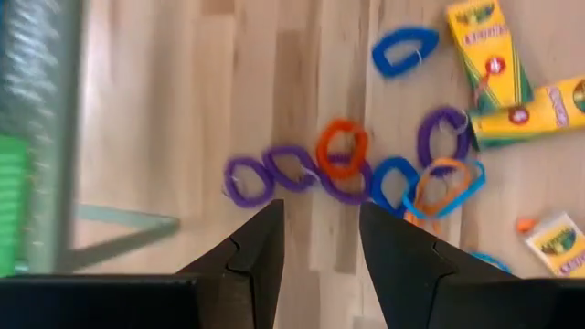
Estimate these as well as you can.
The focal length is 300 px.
(1) Pick the farther one: the spot at pixel (337, 288) or the spot at pixel (74, 63). Format: JSON
Solution: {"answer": "spot at pixel (337, 288)"}
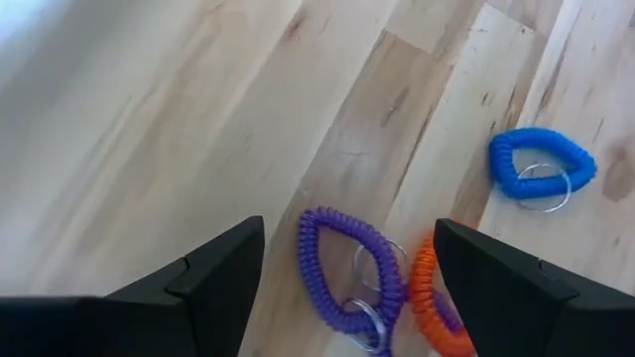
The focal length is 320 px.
(2) Pick the farther one: the spot at pixel (255, 270) or the spot at pixel (511, 266). Format: JSON
Solution: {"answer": "spot at pixel (255, 270)"}
